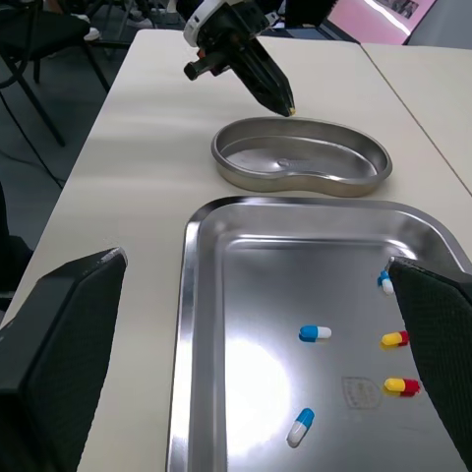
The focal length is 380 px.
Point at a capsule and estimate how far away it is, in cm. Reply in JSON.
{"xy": [302, 423], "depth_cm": 20.9}
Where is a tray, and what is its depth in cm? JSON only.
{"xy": [273, 265], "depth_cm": 29.4}
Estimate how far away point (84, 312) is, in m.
0.072
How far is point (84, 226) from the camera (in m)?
0.316
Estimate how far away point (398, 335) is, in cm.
24.9
